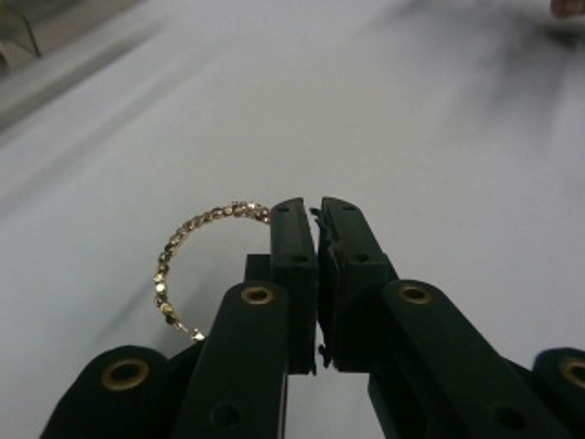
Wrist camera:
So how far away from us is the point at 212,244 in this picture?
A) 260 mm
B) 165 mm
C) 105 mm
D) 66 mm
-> B) 165 mm
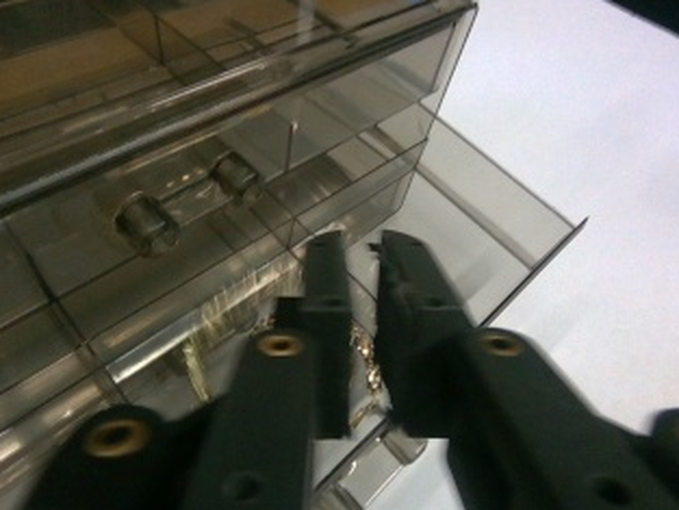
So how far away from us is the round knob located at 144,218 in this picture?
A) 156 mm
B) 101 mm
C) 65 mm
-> B) 101 mm
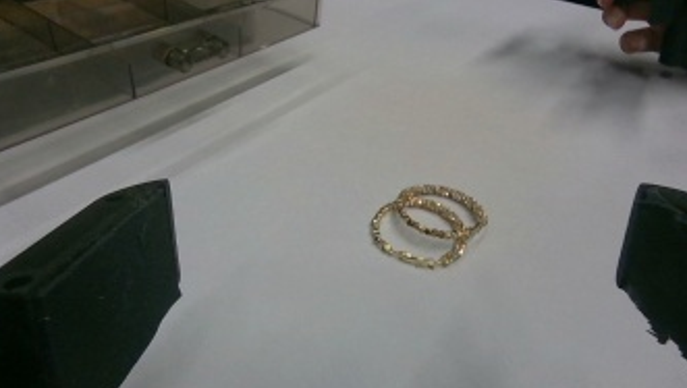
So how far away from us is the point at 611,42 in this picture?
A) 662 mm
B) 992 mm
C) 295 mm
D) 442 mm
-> D) 442 mm
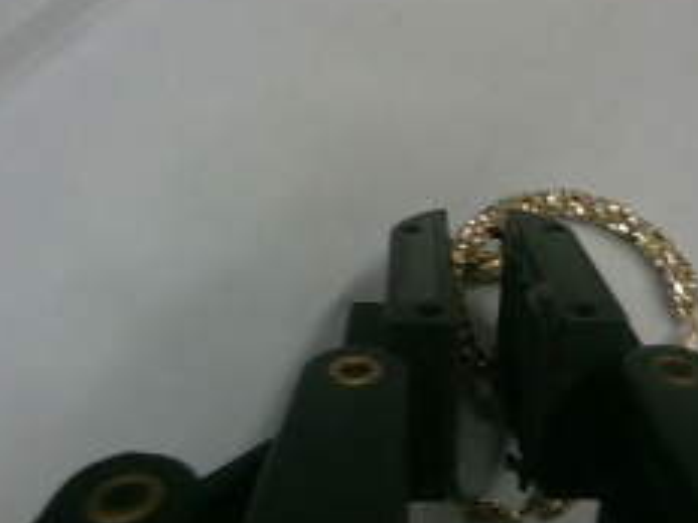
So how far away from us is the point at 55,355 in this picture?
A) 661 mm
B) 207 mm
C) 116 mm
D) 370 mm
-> C) 116 mm
